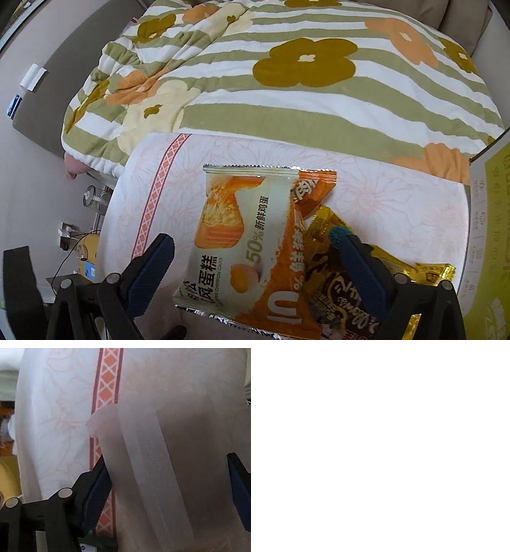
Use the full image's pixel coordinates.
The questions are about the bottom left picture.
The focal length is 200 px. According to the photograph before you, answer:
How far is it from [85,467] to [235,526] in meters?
0.12

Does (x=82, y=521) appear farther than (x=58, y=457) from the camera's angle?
No

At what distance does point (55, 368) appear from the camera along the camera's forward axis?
0.442ft

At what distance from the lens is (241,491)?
0.08 meters

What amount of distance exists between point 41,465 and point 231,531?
0.480 feet

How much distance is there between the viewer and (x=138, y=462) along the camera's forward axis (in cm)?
10.1

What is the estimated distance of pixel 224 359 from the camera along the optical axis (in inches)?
4.68

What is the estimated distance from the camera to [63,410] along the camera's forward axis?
0.14 meters

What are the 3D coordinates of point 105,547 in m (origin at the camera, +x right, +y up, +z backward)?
(-0.018, -0.073, -0.135)

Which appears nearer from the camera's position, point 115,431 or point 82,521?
point 82,521

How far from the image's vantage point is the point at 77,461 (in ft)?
0.45

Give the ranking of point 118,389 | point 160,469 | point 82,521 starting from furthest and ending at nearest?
point 118,389 → point 160,469 → point 82,521

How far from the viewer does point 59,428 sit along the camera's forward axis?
13.7 cm

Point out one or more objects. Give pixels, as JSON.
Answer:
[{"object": "frosted clear plastic packet", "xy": [158, 471]}]

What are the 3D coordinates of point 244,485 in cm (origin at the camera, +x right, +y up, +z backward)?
(5.2, -1.9, -7.8)

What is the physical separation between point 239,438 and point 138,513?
8.5 cm

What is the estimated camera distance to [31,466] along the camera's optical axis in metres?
0.14

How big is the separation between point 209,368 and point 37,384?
0.13 m
